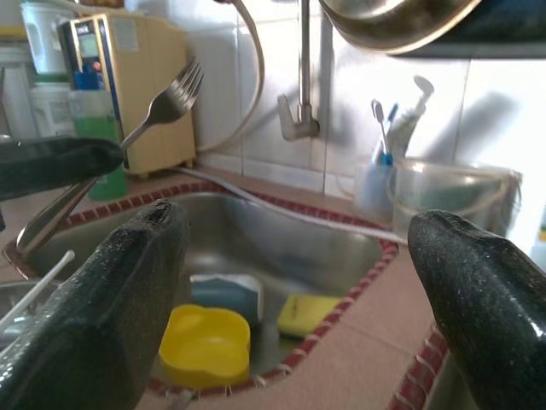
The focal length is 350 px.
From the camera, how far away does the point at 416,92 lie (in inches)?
14.61

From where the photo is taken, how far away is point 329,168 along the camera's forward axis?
56.5cm

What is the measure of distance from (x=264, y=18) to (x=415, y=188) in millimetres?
387

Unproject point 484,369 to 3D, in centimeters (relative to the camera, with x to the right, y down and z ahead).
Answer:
(4.2, 3.3, 6.7)

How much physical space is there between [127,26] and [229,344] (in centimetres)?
52.0

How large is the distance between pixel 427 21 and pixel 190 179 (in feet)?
1.523

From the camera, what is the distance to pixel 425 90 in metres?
0.368

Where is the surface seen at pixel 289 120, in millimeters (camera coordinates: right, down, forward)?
(27, -117, 506)

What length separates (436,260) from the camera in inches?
3.29

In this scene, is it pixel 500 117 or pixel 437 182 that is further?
pixel 500 117

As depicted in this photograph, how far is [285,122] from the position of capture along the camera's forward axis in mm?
507

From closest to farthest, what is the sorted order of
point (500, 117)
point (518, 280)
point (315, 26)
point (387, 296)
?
point (518, 280), point (387, 296), point (500, 117), point (315, 26)

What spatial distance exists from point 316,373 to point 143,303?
0.648 ft

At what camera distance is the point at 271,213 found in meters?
0.545

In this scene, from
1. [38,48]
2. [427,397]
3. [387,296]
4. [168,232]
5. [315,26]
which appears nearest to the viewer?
[168,232]

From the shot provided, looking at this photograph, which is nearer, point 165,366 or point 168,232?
point 168,232

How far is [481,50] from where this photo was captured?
37.9 cm

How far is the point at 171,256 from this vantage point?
8.4 cm

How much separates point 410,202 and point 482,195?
68 mm

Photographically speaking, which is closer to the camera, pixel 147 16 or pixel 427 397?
pixel 427 397

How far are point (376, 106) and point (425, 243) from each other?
329mm

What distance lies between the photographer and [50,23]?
71.6 cm

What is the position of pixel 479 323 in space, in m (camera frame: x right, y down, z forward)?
(0.041, 0.024, 0.067)
